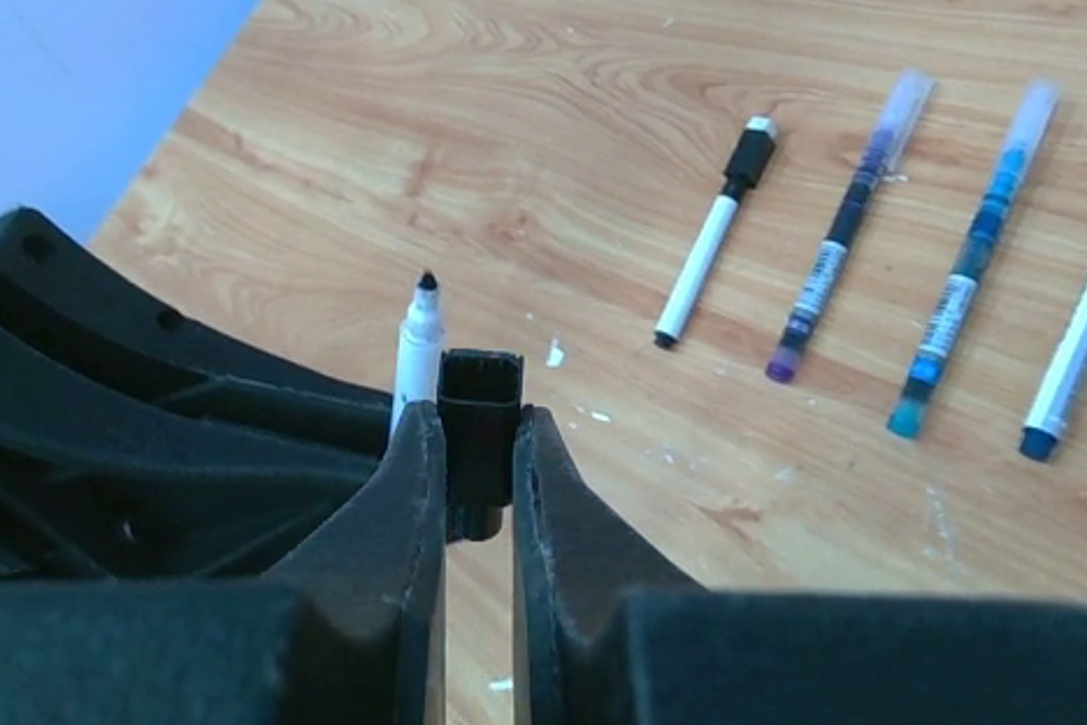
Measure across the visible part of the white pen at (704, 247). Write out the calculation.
Actual size ≈ 11.0 cm
Edge pixels: (657, 343), (769, 118)
Size in pixels = √((769 − 657)² + (343 − 118)²) = 251 px
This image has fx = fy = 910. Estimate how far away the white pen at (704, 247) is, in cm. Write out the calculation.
Distance = focal length × actual size ÷ size in pixels = 910 × 11.0 ÷ 251 = 39.9 cm
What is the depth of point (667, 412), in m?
0.365
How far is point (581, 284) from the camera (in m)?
0.422
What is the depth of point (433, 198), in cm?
51.3
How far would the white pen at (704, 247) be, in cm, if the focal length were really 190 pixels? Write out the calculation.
Distance = focal length × actual size ÷ size in pixels = 190 × 11.0 ÷ 251 = 8.3 cm
